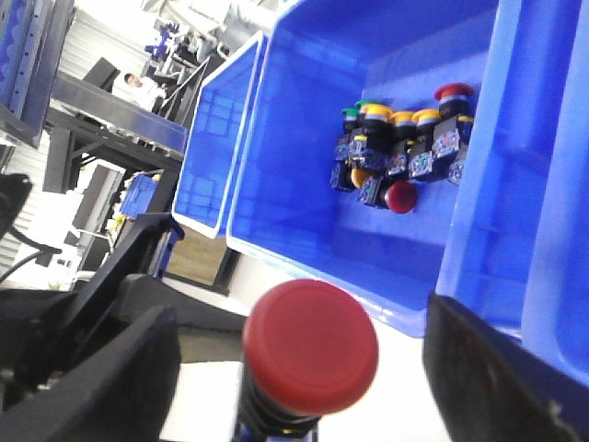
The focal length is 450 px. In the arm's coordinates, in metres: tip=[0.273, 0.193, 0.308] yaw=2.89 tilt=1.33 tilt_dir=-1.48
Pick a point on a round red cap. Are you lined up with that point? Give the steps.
Round red cap: at (312, 346)
Going straight down, the gripper lands at: (326, 343)
Offset right in the image ≈ -0.003 m
Offset up in the image ≈ 0.000 m
Image right, in the arm's axes = (cos(yaw), sin(yaw)) = (cos(2.89), sin(2.89)) = (-0.969, 0.249)
Image up, in the arm's axes = (-sin(yaw), cos(yaw)) = (-0.249, -0.969)
Move = offset right · image right + offset up · image up = -0.003 · (-0.969, 0.249) + 0.000 · (-0.249, -0.969) = (0.003, -0.001) m
Goal = tip + move = (0.273, 0.193) + (0.003, -0.001) = (0.276, 0.192) m
Distance to move = √(0.003² + (-0.001)²) = 0.003 m
Lined up (within 0.02 m)? 0.003 < 0.02, so yes
